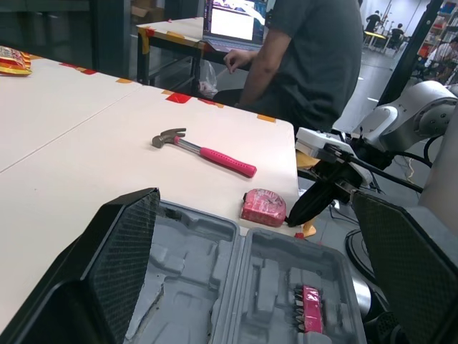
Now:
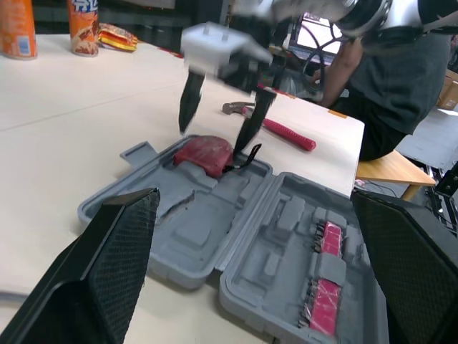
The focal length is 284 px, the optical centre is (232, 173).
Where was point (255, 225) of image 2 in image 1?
[237, 318]
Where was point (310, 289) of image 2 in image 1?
out of view
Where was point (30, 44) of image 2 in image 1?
out of view
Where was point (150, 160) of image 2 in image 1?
hidden
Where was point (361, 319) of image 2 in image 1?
out of view
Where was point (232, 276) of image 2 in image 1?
out of view
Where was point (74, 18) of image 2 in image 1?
out of view
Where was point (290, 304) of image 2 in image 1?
out of view
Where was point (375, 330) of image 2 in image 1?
out of view
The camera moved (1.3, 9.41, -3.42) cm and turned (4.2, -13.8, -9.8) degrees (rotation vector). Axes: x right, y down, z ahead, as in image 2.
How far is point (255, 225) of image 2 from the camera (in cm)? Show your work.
In image 1: (237, 318)
Lens distortion: small
With the camera's turn undone = (237, 318) rotated by (-4.2, 13.8, 9.8) degrees = (280, 354)
Parallax in y = 354 - 225 = 129 px
Pixels from centre = 354 - 173 = 181 px
Depth = (focal length × move down - pixels from centre × move ahead) / parallax = (284 × 9.41 - 181 × (-3.42)) / 129 = (2672.44 - (-619.02)) / 129 = 3291.46 / 129 = 25.5 cm
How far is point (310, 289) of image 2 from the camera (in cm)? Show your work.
In image 1: out of view, so can't triangulate
Estimated depth ≈ 21.6 cm
